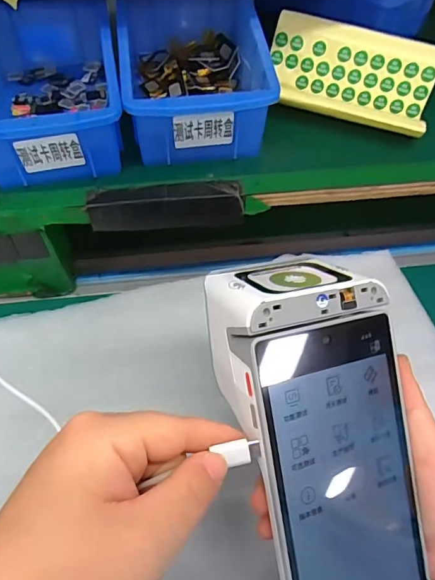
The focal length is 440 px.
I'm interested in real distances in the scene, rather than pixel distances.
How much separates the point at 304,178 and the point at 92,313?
19.8cm

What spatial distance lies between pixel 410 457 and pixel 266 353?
0.10m

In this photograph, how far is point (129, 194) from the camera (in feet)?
0.98

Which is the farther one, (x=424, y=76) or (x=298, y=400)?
(x=424, y=76)

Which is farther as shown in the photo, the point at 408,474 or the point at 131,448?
the point at 408,474

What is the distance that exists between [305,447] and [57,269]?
0.807 ft

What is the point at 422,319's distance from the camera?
0.38 metres

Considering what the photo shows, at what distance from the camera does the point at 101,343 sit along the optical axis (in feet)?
1.16

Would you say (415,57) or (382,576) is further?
(415,57)

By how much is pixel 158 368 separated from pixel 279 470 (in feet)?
0.57

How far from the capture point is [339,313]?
0.691 feet

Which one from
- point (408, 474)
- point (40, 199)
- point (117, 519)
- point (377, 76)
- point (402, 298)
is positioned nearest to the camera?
point (117, 519)

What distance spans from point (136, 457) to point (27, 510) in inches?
1.63

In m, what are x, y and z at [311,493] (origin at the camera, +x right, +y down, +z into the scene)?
(0.043, 0.094, 0.201)

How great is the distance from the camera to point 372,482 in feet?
0.71

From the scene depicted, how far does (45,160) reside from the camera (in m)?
0.29

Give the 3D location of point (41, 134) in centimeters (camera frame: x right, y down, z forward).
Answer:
(-10.5, -9.3, 26.8)

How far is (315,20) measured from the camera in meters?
0.34

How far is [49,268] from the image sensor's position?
352mm

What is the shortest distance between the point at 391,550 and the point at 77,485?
6.79 inches

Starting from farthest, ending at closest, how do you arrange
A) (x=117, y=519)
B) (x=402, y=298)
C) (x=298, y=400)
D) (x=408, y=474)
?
(x=402, y=298)
(x=408, y=474)
(x=298, y=400)
(x=117, y=519)

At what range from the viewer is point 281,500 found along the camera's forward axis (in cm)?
19.4

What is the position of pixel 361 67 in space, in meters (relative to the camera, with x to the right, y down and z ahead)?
(0.105, -0.163, 0.341)
